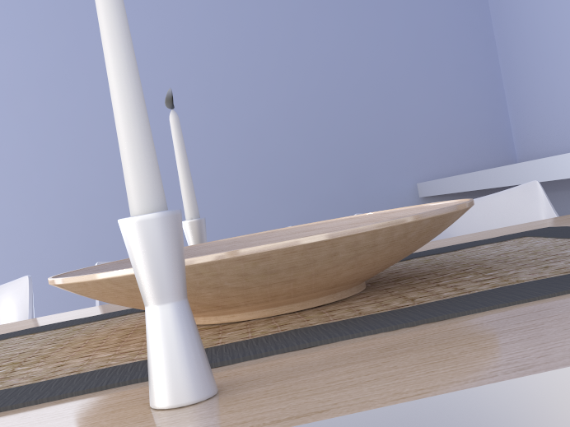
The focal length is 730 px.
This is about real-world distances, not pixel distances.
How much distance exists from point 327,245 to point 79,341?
1.24ft

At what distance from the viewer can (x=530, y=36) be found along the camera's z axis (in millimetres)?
2847

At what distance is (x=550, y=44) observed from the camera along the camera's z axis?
2703 mm

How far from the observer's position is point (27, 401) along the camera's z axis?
1.81 feet

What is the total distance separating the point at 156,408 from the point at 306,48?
9.12 ft

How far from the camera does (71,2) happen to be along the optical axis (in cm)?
303

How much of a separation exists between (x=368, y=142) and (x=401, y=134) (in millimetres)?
149

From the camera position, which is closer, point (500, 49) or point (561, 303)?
point (561, 303)

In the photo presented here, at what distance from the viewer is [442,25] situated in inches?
125

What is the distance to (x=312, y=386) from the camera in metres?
0.45

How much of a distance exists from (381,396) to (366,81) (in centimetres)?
283

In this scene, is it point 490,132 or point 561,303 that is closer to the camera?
point 561,303

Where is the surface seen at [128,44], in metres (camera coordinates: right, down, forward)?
(-0.10, -0.11, 0.47)

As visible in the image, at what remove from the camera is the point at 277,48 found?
310 cm

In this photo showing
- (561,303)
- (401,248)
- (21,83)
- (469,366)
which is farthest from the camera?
(21,83)

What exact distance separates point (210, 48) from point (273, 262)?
256 centimetres

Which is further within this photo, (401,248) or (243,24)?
(243,24)

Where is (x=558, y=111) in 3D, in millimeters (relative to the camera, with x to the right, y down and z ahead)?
(1029, -385, 2739)

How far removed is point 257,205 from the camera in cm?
308

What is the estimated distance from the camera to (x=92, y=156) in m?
3.03

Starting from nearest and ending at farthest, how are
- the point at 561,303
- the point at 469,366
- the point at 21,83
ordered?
the point at 469,366 < the point at 561,303 < the point at 21,83

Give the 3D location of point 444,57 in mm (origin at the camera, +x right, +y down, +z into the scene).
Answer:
(691, -678, 3162)

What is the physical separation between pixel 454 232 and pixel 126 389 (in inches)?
49.6
